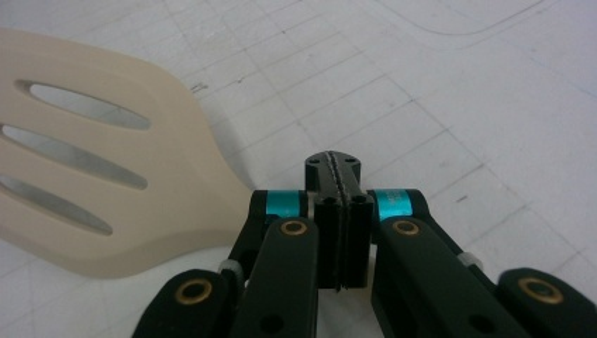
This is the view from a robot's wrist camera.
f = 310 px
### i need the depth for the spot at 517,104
The spot at 517,104 sits about 127 millimetres away.

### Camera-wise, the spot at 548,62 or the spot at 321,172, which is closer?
The spot at 321,172 is closer to the camera.

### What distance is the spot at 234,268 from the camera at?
Depth: 66 millimetres.

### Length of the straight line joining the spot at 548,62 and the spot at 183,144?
That's roughly 159 millimetres.

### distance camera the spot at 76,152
About 140 millimetres from the camera.

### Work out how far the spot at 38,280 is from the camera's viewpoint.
Roughly 111 millimetres.

